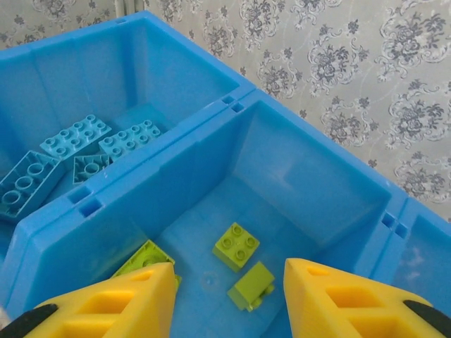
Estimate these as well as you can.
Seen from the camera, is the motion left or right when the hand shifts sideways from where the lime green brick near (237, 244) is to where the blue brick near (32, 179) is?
left
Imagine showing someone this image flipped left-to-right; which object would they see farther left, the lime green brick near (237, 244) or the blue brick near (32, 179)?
the lime green brick
